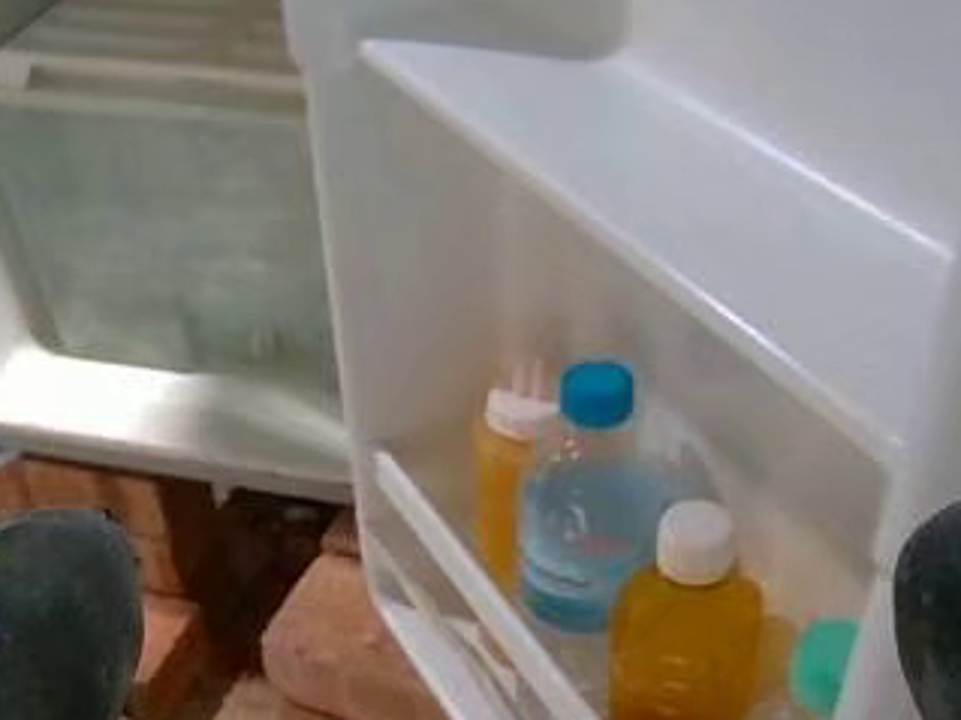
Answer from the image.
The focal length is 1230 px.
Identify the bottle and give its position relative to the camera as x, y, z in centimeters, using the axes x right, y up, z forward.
(6.1, 0.3, 50.5)
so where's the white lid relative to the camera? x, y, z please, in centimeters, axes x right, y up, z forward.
(9.1, -0.8, 44.3)
